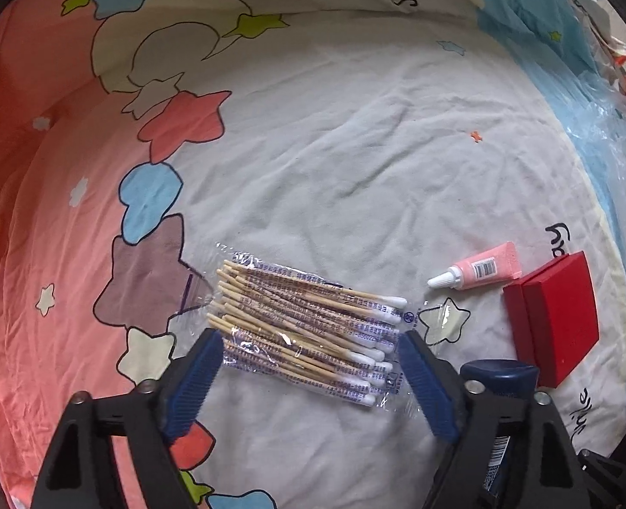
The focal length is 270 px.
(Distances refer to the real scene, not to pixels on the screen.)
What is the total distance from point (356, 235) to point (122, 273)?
155 mm

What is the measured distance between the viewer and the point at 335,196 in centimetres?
15.4

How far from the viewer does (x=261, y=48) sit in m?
0.192

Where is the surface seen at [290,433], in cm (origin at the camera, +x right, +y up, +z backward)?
(-1.3, -9.9, -12.4)

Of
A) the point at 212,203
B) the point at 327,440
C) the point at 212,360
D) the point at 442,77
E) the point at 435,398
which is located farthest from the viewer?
the point at 442,77

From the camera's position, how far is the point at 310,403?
128mm

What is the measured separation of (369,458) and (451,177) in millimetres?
183

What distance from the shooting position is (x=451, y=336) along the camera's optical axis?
0.436 feet

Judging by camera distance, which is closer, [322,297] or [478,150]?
[322,297]

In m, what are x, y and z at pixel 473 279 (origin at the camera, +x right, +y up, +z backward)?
(0.090, -0.014, -0.130)

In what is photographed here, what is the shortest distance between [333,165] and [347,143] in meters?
0.020

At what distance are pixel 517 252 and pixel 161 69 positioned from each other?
14.12 inches

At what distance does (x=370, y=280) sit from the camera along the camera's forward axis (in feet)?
0.466

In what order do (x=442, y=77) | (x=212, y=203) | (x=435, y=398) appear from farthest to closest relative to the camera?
1. (x=442, y=77)
2. (x=212, y=203)
3. (x=435, y=398)

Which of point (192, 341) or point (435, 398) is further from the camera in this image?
point (192, 341)

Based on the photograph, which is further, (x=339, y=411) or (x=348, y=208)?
(x=348, y=208)

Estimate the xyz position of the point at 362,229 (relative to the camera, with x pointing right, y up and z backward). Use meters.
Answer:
(0.028, 0.014, -0.149)

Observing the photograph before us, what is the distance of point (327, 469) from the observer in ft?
0.383

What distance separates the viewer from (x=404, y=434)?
0.120 meters

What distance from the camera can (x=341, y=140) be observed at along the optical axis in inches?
6.40

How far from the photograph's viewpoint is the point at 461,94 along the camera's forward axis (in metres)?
0.175

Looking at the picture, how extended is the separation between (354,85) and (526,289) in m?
0.186

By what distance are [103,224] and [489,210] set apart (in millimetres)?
279
